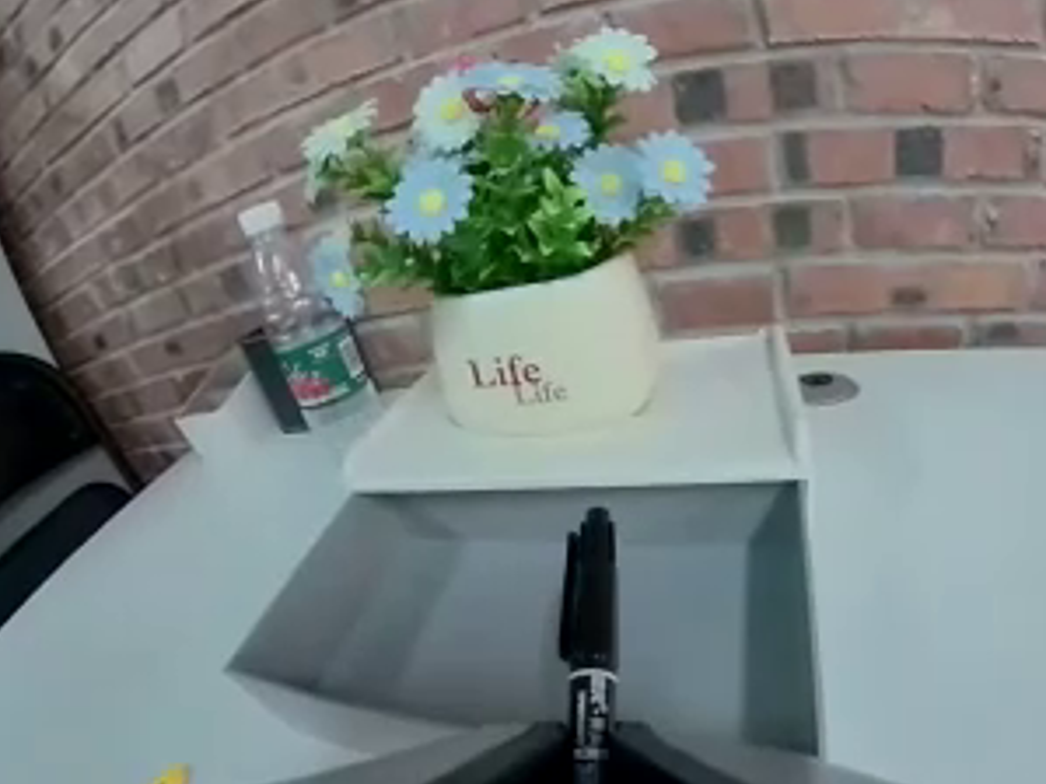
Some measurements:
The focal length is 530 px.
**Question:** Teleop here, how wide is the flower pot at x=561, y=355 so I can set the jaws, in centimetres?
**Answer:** Approx. 7.1 centimetres.

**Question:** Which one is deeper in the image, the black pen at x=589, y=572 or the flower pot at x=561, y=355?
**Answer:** The flower pot.

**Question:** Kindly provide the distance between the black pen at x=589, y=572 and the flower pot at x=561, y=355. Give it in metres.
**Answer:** Approx. 0.134 metres.

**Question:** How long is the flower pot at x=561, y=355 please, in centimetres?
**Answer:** Approx. 11.6 centimetres.

